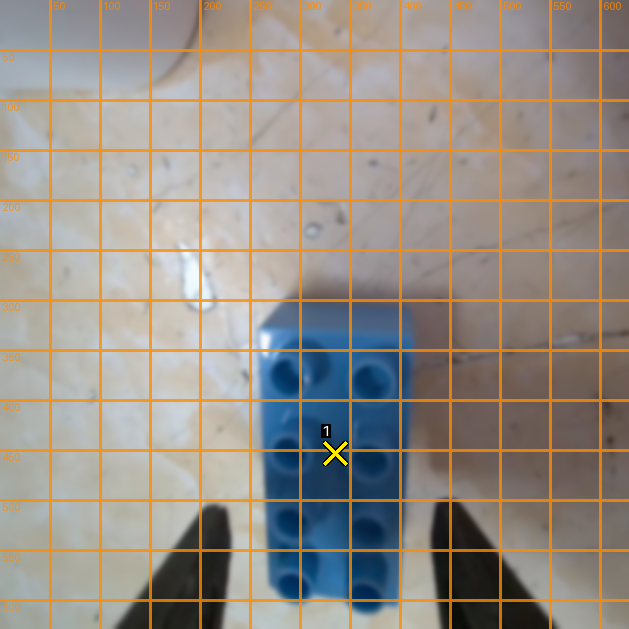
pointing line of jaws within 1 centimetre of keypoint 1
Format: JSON {"value": false}
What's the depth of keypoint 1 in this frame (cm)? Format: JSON {"value_cm": 8.9}
